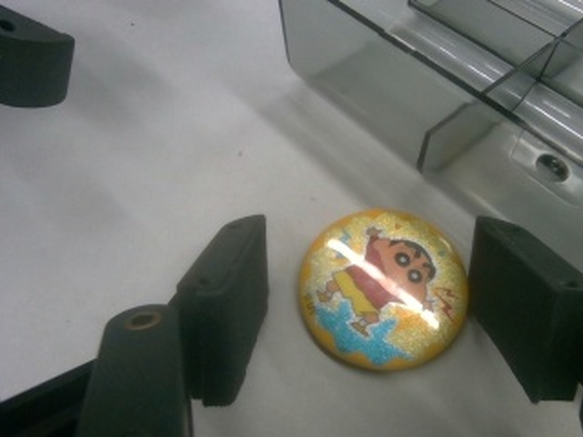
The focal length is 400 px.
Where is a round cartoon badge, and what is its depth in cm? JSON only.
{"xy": [385, 294], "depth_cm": 9.9}
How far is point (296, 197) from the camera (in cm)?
12.2
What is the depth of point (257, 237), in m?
0.086
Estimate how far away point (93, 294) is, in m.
0.106
